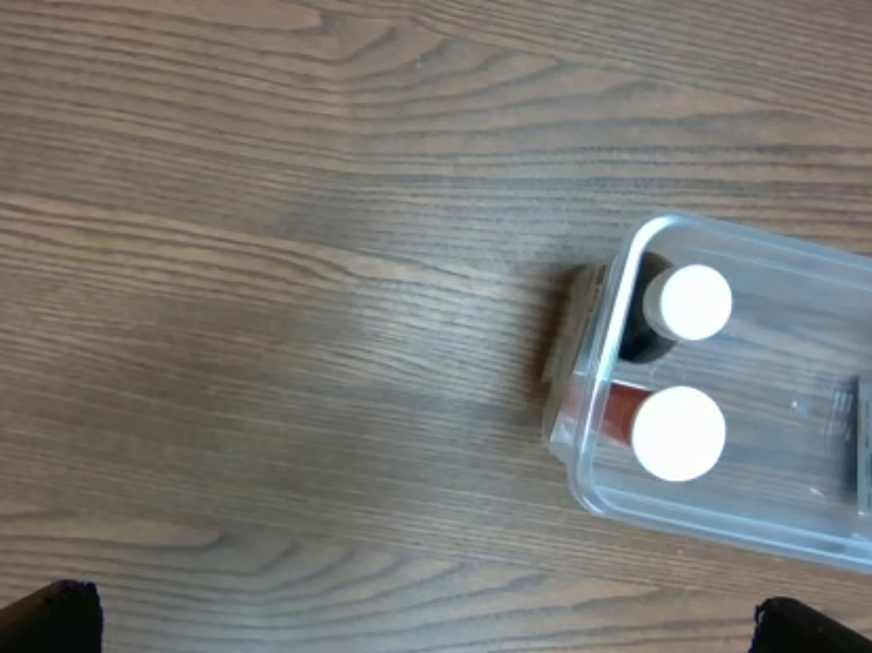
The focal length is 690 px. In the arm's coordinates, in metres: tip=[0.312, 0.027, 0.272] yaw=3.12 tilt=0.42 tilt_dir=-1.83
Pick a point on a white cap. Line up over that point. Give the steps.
White cap: pixel (679, 431)
Where the gripper would land: (367, 415)
Error right in the image ≈ 0.109 m
Error up in the image ≈ 0.009 m, after correcting for the viewing angle (in raw pixels, the point is below the landing spot)
Image right, in the arm's axes = (cos(yaw), sin(yaw)) = (cos(3.12), sin(3.12)) = (-1.000, 0.022)
Image up, in the arm's axes = (-sin(yaw), cos(yaw)) = (-0.022, -1.000)
Move = error right × image right + error up × image up = 0.109 × (-1.000, 0.022) + 0.009 × (-0.022, -1.000) = (-0.109, -0.007) m
Target = tip + move = (0.312, 0.027) + (-0.109, -0.007) = (0.203, 0.020) m
Distance to move = √((-0.109)² + (-0.007)²) = 0.109 m
Lined up to begin with (within 0.02 m)? 0.109 ≥ 0.02, so no
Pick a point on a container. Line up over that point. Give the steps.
Container: pixel (847, 318)
Where the gripper would land: (367, 415)
Error right in the image ≈ 0.279 m
Error up in the image ≈ 0.059 m
Image right, in the arm's axes = (cos(yaw), sin(yaw)) = (cos(3.12), sin(3.12)) = (-1.000, 0.022)
Image up, in the arm's axes = (-sin(yaw), cos(yaw)) = (-0.022, -1.000)
Move = error right × image right + error up × image up = 0.279 × (-1.000, 0.022) + 0.059 × (-0.022, -1.000) = (-0.280, -0.053) m
Target = tip + move = (0.312, 0.027) + (-0.280, -0.053) = (0.032, -0.026) m
Distance to move = √((-0.280)² + (-0.053)²) = 0.285 m
Lined up to begin with (within 0.02 m)? 0.285 ≥ 0.02, so no
